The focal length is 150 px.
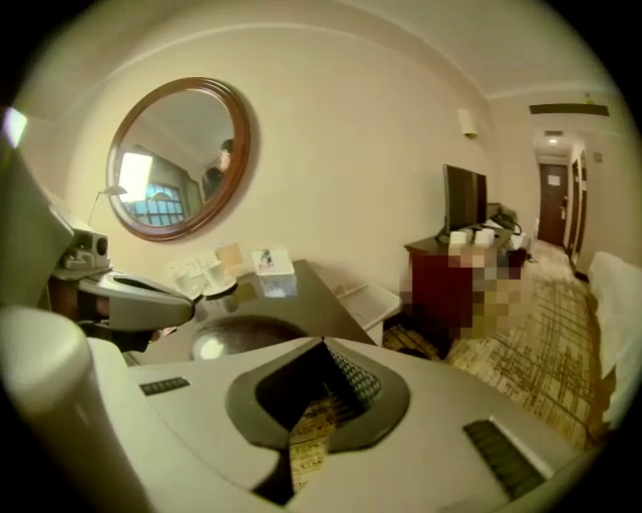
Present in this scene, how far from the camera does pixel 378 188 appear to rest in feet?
2.452

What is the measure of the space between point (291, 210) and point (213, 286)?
45.5 centimetres

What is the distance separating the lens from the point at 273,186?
0.598m

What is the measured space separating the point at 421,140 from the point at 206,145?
4.079 ft

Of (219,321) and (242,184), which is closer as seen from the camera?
(219,321)

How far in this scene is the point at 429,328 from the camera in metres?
0.838

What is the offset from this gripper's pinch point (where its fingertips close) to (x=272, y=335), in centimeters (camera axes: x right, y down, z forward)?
(-10.1, 11.4, 19.8)

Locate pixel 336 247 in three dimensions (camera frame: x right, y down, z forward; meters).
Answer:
(0.076, -0.058, 0.760)

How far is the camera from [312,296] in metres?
0.428

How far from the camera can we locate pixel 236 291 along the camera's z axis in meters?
0.516

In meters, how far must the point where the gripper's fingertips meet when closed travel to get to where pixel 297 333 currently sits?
0.227

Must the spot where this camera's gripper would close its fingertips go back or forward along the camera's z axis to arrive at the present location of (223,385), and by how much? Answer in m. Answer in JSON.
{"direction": "back", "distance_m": 0.066}

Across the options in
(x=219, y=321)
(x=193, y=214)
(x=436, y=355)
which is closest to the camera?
(x=219, y=321)

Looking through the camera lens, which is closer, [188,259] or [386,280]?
[188,259]

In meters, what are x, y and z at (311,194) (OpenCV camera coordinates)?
(-0.045, -0.293, 0.655)

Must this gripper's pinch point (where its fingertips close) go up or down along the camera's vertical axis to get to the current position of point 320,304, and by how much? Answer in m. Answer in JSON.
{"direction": "down", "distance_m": 0.064}

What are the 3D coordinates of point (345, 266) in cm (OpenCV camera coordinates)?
(12.9, 3.6, 80.3)

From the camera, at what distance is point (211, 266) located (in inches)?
21.39

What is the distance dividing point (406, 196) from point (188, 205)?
1.137 meters

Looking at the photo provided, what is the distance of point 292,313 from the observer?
368 millimetres

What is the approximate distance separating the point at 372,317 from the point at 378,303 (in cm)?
9.9

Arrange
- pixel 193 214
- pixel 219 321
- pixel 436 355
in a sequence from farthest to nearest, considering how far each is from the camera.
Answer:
pixel 436 355, pixel 193 214, pixel 219 321

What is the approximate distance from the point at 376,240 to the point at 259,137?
77.5 centimetres

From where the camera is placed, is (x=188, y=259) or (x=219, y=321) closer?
(x=219, y=321)

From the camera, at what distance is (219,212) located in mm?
551

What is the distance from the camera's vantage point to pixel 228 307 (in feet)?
1.386

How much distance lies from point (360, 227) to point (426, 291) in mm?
574
